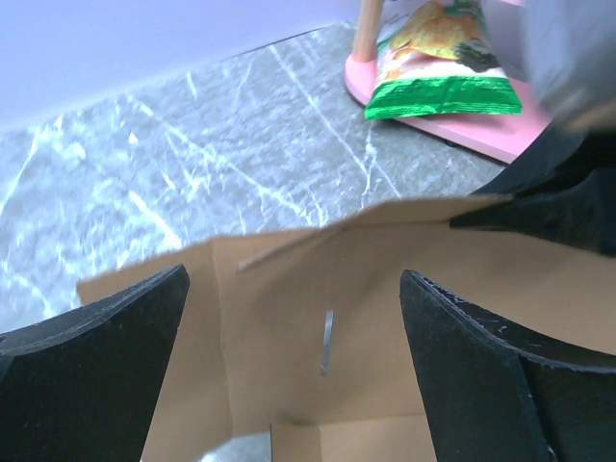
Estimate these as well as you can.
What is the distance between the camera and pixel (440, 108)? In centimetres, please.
45.6 cm
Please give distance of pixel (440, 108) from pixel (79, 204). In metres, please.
0.424 m
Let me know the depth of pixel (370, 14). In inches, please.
19.5 in
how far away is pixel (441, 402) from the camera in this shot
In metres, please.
0.104 m
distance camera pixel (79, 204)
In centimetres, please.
39.2 cm
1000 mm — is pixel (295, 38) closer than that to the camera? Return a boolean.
true
